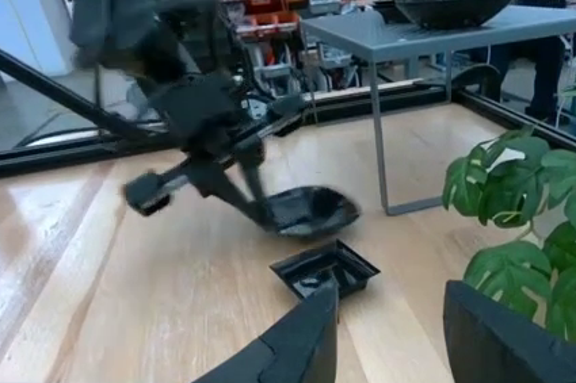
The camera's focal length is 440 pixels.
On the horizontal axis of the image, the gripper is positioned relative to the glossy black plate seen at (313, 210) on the right.
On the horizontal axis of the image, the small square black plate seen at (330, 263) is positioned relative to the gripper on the left.
